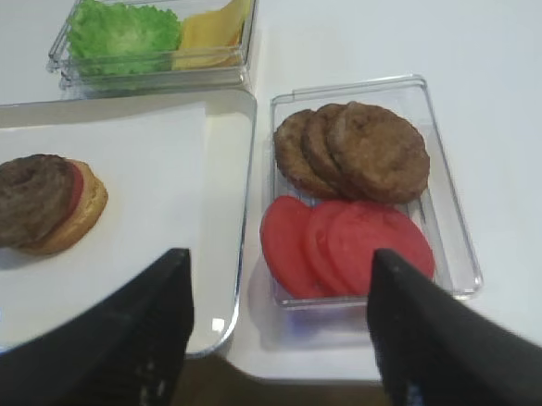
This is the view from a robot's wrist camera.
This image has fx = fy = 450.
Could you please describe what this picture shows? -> A dark gripper is positioned in front of a white surface holding clear containers of burger ingredients and a white tray with a partly assembled burger.
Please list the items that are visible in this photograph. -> The photograph shows brown patties, red slices, green lettuce, yellow slices, a partly assembled burger on a white tray, clear containers and dark gripper fingers.
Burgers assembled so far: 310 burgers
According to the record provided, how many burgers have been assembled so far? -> A total of 310 burgers have been assembled so far.
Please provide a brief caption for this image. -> Burger ingredients arranged before a robotic gripper
Is the tray near (x=225, y=214) further away from the camera than point (x=337, y=402)? Yes or no? -> Yes
Which has more distance from the camera: point (x=43, y=100) or point (x=319, y=128)? -> point (x=43, y=100)
